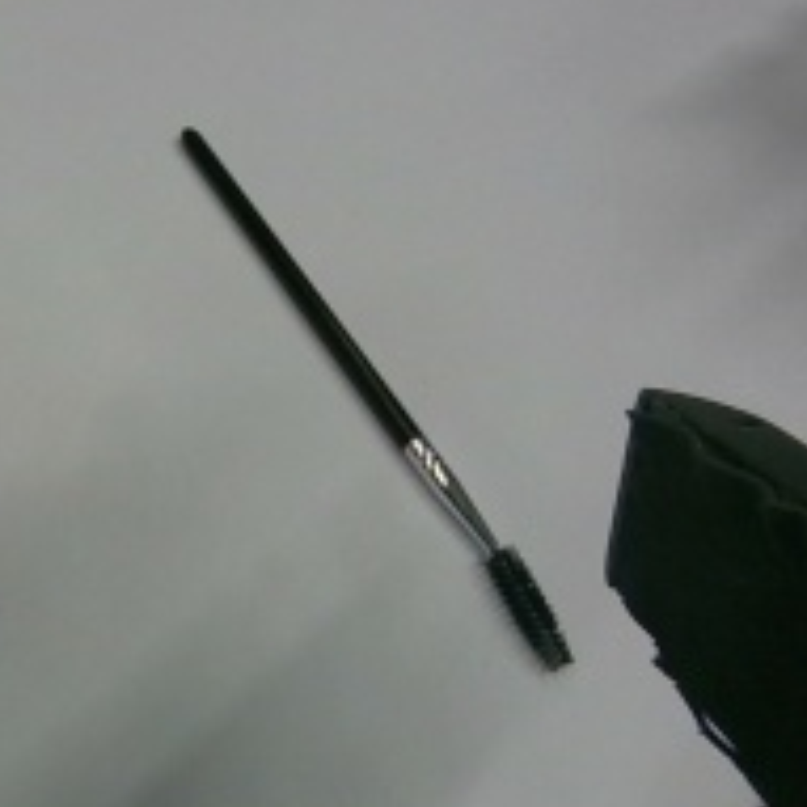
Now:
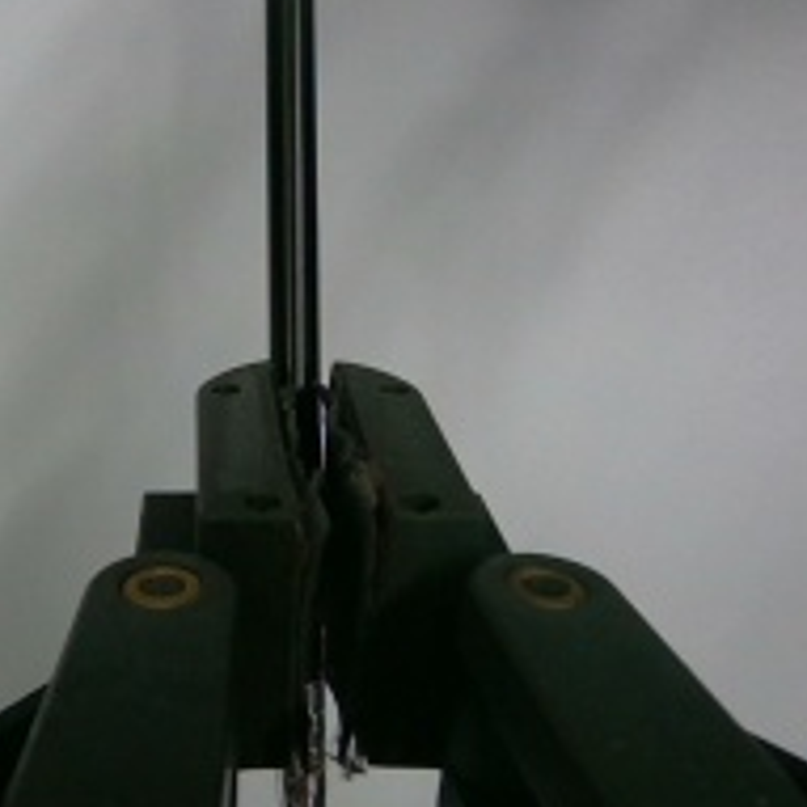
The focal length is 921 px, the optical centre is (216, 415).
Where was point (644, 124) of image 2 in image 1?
[803, 403]
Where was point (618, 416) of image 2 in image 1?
hidden
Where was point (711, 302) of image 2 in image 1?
out of view
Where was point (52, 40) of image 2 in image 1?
[295, 213]
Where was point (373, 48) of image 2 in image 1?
[568, 287]
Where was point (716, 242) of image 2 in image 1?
out of view
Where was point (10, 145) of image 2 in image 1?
[244, 278]
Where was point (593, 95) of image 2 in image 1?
[758, 370]
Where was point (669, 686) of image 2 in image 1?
on the gripper
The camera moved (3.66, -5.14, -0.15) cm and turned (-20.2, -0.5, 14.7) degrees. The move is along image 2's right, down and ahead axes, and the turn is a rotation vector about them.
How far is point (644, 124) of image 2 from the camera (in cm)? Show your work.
In image 1: (803, 403)
Lens distortion: small
Corrected for the turn = (803, 403) rotated by (20.2, 0.5, -14.7) degrees = (806, -108)
Parallax in y = -108 - 124 = -232 px
Pixels from centre = -108 - 415 = -523 px
Depth = (focal length * move down - pixels from centre * move ahead) / parallax = (921 * (-5.14) - (-523) * (-0.15)) / (-232) = (-4733.94 - 78.45) / (-232) = -4812.39 / (-232) = 20.7 cm
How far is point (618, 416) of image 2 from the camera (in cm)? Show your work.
In image 1: hidden, so can't triangulate
Estimated depth: about 19.2 cm
